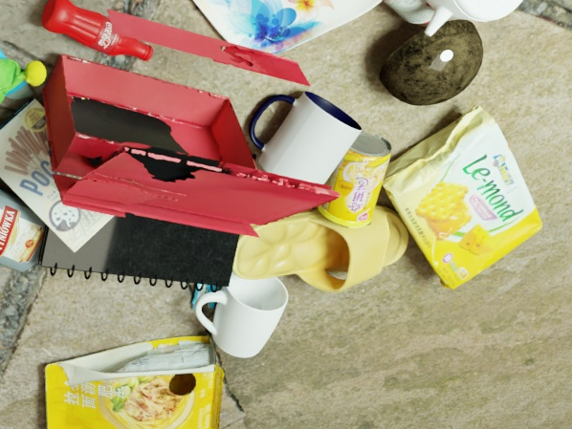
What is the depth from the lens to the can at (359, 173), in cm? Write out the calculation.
Edges: (374, 134), (340, 225)
Actual size across the view ≈ 11.7 cm
Size in pixels = √((374 − 340)² + (225 − 134)²) = 97 px
Focal length ≈ 880 px
Depth = focal length × actual size / size in pixels = 880 × 11.7 / 97 = 106.1 cm
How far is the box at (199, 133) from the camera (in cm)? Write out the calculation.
Edges: (46, 121), (336, 195)
Actual size across the view ≈ 28.2 cm
Size in pixels = √((336 − 46)² + (195 − 121)²) = 299 px
Depth = focal length × actual size / size in pixels = 880 × 28.2 / 299 = 83.0 cm
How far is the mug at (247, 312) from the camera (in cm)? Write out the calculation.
Edges: (194, 305), (286, 305)
Actual size across the view ≈ 11.6 cm
Size in pixels = 286 − 194 = 92 px
Depth = focal length × actual size / size in pixels = 880 × 11.6 / 92 = 111.0 cm
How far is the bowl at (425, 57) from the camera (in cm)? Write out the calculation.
Edges: (383, 62), (482, 62)
Actual size across the view ≈ 11.2 cm
Size in pixels = 482 − 383 = 99 px
Depth = focal length × actual size / size in pixels = 880 × 11.2 / 99 = 99.6 cm
